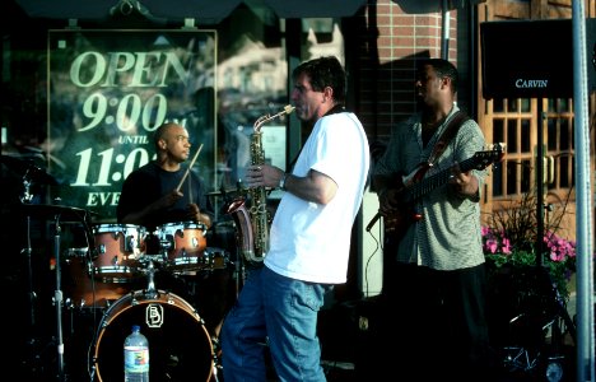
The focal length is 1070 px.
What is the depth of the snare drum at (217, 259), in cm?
729.3
